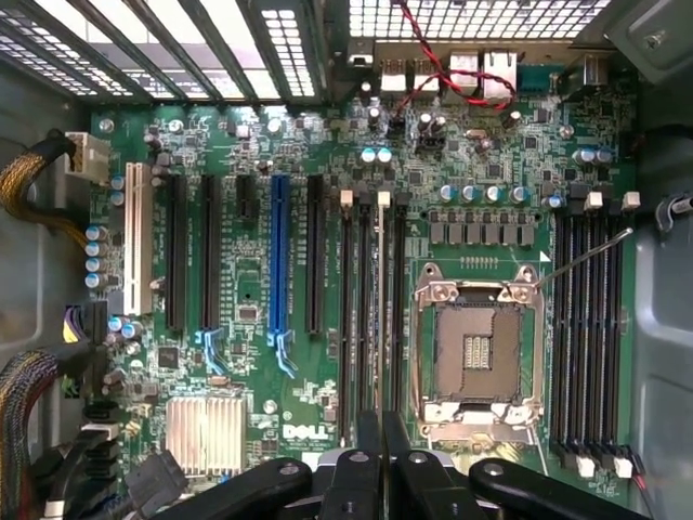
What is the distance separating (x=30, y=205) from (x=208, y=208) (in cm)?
8.5

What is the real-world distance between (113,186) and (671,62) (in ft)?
0.942

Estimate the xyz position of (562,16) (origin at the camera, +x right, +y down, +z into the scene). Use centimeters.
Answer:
(9.9, -11.3, 19.2)

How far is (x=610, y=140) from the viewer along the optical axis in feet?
0.813

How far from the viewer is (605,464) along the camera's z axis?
0.766ft

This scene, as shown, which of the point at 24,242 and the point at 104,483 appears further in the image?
the point at 104,483

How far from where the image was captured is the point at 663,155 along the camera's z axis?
226 mm

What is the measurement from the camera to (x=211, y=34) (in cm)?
17.4

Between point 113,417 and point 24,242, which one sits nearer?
point 24,242

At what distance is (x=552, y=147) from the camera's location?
9.78 inches

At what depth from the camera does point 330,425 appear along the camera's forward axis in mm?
253

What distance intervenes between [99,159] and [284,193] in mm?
107

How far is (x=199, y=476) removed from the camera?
0.249 metres

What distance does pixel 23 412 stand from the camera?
176mm

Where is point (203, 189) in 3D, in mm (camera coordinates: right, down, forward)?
(-83, -44, 248)

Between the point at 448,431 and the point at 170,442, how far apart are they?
6.33 inches

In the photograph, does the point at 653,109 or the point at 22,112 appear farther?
the point at 653,109

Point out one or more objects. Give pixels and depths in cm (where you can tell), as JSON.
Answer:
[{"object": "ram", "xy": [379, 291]}, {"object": "processor socket", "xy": [478, 347], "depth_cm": 25.0}, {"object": "motherboard", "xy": [217, 141], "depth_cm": 25.3}]
